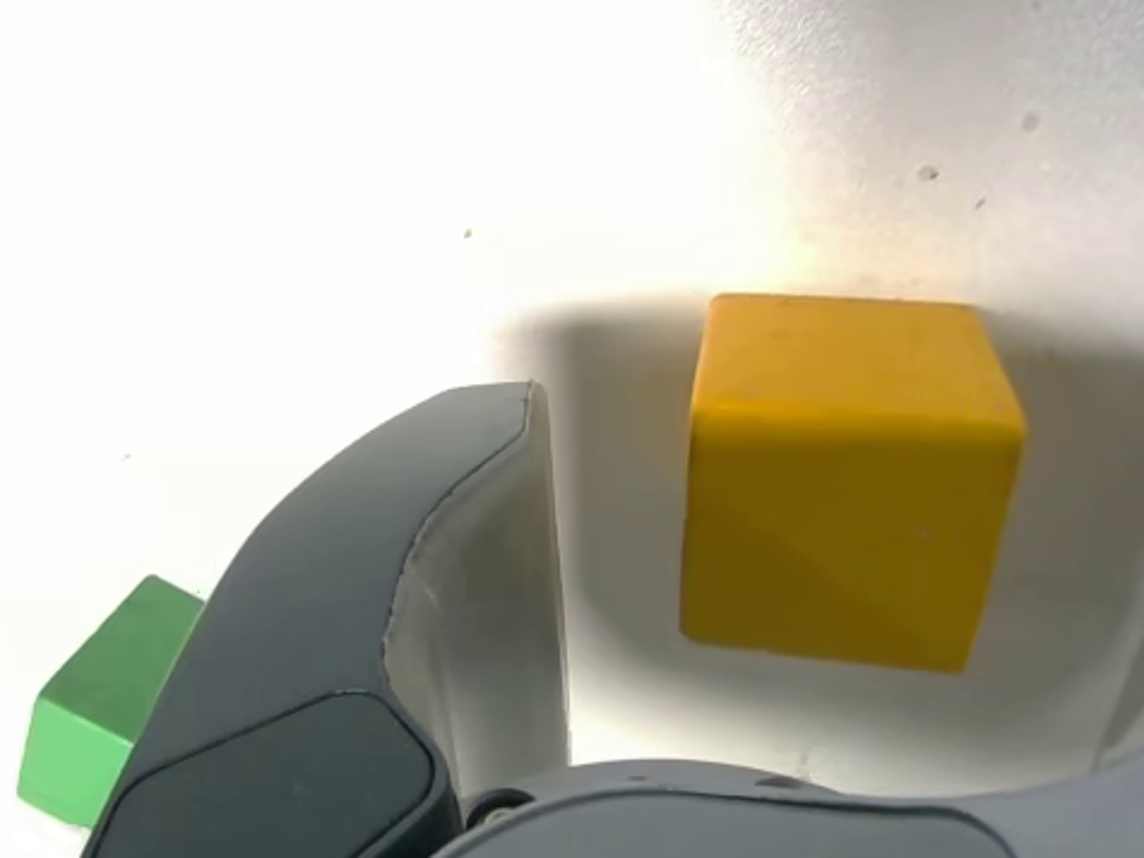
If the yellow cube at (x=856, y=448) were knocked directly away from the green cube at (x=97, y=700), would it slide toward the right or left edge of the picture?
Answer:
Right.
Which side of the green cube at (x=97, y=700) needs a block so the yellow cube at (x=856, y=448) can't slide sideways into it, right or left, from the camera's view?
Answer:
Right.
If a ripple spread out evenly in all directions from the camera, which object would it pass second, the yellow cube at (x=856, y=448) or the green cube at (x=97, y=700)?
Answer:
The green cube.
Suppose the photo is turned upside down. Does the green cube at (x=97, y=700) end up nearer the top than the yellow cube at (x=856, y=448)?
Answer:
Yes.
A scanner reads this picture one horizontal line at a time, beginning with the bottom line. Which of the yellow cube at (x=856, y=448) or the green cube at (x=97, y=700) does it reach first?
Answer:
The green cube.
